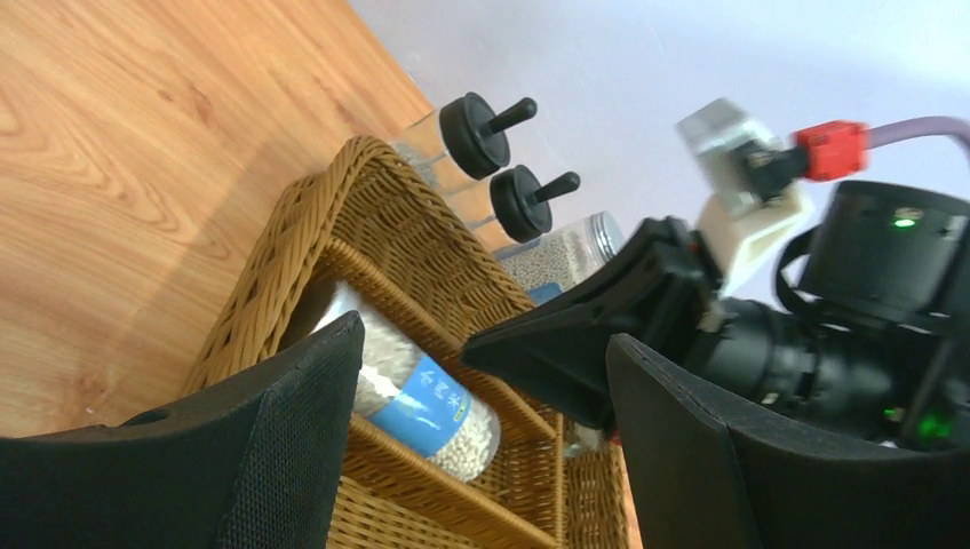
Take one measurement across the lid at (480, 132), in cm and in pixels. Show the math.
True size ≈ 7.2 cm
Edge pixels: (447, 150), (535, 104)
Apparent size = √((535 − 447)² + (150 − 104)²) = 99 px
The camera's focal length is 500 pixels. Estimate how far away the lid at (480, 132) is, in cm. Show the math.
Depth = focal length × true size ÷ apparent size = 500 × 7.2 ÷ 99 = 36.4 cm
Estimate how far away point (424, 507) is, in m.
0.302
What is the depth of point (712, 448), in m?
0.081
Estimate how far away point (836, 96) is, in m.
0.520
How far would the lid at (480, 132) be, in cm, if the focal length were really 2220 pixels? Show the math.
Depth = focal length × true size ÷ apparent size = 2220 × 7.2 ÷ 99 = 161.5 cm
